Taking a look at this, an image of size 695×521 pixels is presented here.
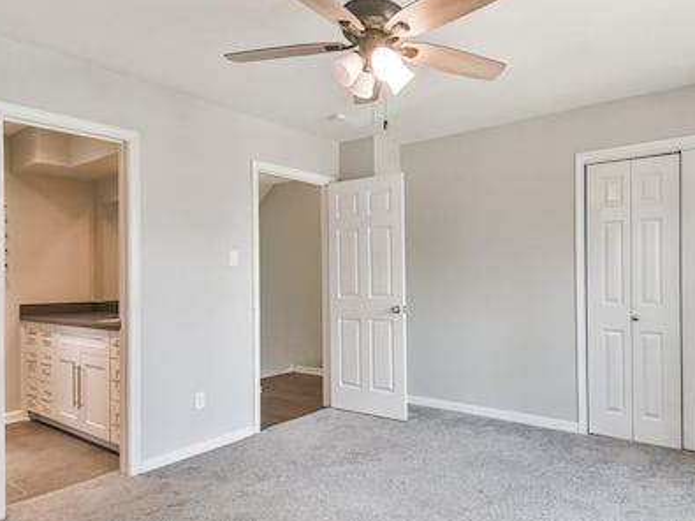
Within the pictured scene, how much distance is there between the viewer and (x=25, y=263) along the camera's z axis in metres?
4.80

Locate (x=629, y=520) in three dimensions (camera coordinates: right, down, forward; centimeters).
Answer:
(134, 123, 230)

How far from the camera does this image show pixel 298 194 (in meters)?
6.31

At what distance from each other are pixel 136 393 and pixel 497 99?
297 cm

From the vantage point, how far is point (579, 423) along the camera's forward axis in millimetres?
3598

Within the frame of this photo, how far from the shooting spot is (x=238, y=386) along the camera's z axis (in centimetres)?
383

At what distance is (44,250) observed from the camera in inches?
194

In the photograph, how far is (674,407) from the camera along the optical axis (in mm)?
3207

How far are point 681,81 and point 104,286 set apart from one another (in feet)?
16.6

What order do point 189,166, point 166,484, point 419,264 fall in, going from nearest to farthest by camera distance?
point 166,484, point 189,166, point 419,264

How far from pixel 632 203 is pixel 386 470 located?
2.40m

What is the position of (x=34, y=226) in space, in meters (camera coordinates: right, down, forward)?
(-2.70, -0.29, 4.88)

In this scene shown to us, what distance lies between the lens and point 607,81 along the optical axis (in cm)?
313

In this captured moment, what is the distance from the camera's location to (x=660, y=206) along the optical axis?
129 inches

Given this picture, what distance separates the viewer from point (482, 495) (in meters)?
2.66

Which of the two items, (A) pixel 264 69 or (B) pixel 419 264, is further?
(B) pixel 419 264

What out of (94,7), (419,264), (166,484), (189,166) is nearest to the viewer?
(94,7)

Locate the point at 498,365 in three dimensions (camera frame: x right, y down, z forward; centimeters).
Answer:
(123, 84, 404)

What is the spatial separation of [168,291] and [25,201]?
2.26 metres

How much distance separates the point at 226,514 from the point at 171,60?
2.41 metres

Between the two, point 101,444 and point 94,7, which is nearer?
point 94,7

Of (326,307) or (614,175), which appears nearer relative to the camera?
(614,175)

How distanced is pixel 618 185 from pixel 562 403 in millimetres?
1631
